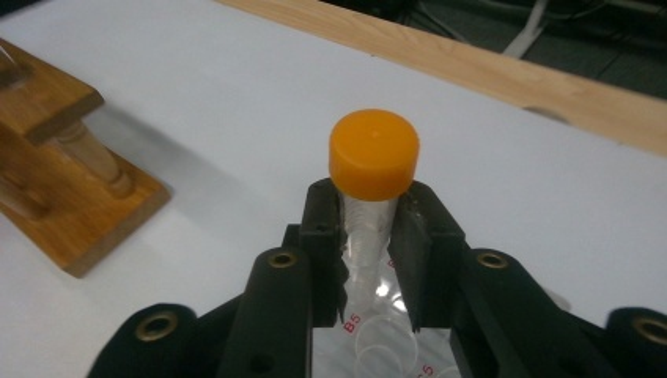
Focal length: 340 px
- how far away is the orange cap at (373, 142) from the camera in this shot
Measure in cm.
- ~6.4 cm
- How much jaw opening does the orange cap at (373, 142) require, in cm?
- ~1.6 cm
